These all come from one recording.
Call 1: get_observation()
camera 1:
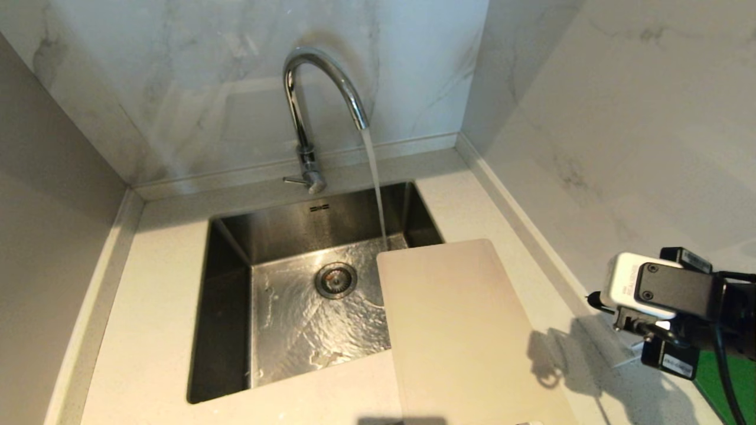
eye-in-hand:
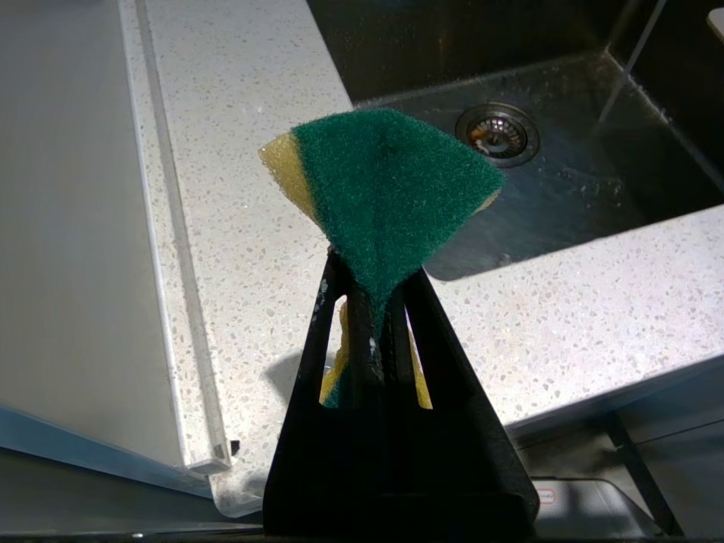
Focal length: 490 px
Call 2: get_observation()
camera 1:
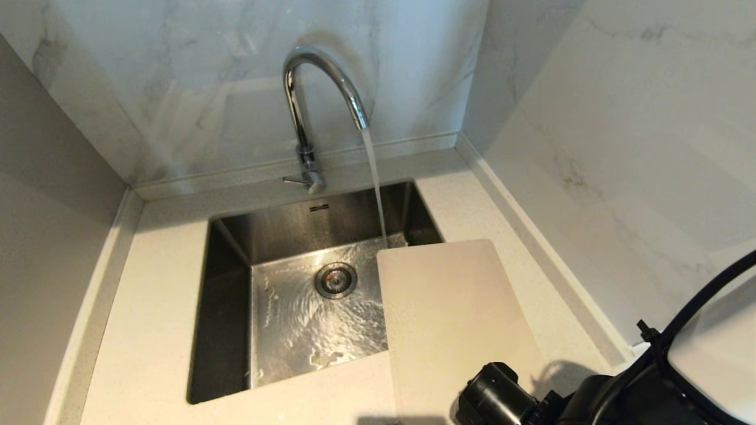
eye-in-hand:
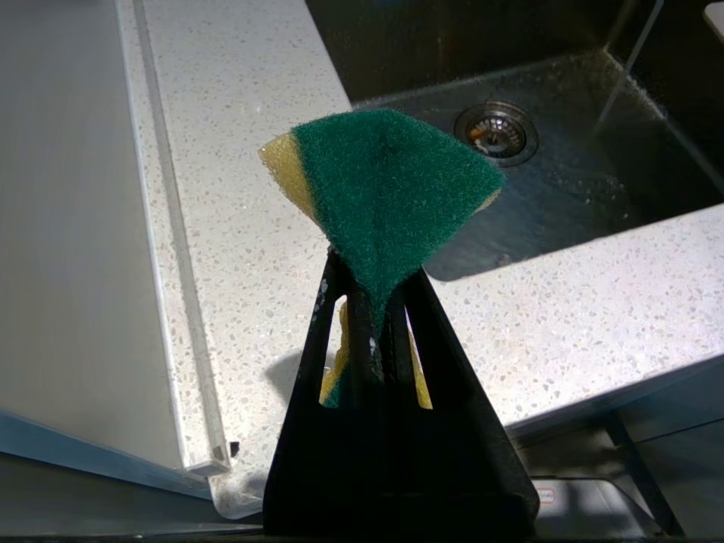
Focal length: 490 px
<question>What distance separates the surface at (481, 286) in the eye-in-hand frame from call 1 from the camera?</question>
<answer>0.277 m</answer>
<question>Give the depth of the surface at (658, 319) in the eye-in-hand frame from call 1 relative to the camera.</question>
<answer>0.278 m</answer>
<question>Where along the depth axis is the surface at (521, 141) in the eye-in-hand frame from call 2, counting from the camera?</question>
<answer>0.584 m</answer>
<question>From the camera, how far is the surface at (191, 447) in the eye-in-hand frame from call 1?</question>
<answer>0.225 m</answer>
